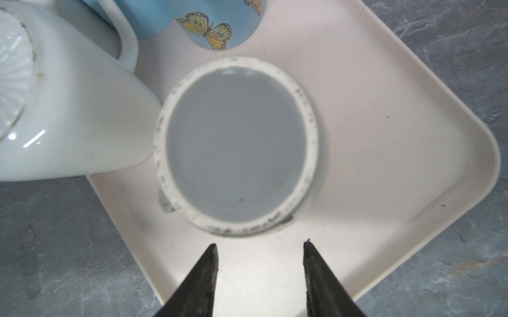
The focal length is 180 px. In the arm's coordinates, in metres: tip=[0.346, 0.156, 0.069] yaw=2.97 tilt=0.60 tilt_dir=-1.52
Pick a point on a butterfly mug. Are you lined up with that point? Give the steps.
Butterfly mug: pixel (219, 23)
Going straight down, the gripper lands at: (268, 227)
Gap right in the image: about -0.034 m
Gap up in the image: about 0.149 m
Image right, in the arm's axes = (cos(yaw), sin(yaw)) = (cos(2.97), sin(2.97)) = (-0.985, 0.171)
Image up, in the arm's axes = (-sin(yaw), cos(yaw)) = (-0.171, -0.985)
Move = gap right * image right + gap up * image up = -0.034 * (-0.985, 0.171) + 0.149 * (-0.171, -0.985) = (0.008, -0.153) m
Goal = tip + move = (0.346, 0.156) + (0.008, -0.153) = (0.354, 0.003) m
Length of the move = sqrt(0.008^2 + (-0.153)^2) = 0.153 m
Lined up (within 0.02 m)? 0.153 >= 0.02, so no
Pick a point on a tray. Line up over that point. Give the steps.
Tray: pixel (411, 154)
Going straight down, the gripper lands at: (268, 227)
Gap right in the image: about 0.111 m
Gap up in the image: about 0.056 m
Image right, in the arm's axes = (cos(yaw), sin(yaw)) = (cos(2.97), sin(2.97)) = (-0.985, 0.171)
Image up, in the arm's axes = (-sin(yaw), cos(yaw)) = (-0.171, -0.985)
Move = gap right * image right + gap up * image up = 0.111 * (-0.985, 0.171) + 0.056 * (-0.171, -0.985) = (-0.119, -0.036) m
Goal = tip + move = (0.346, 0.156) + (-0.119, -0.036) = (0.227, 0.120) m
Length of the move = sqrt((-0.119)^2 + (-0.036)^2) = 0.124 m
Lined up before moving (within 0.02 m)? 0.124 >= 0.02, so no
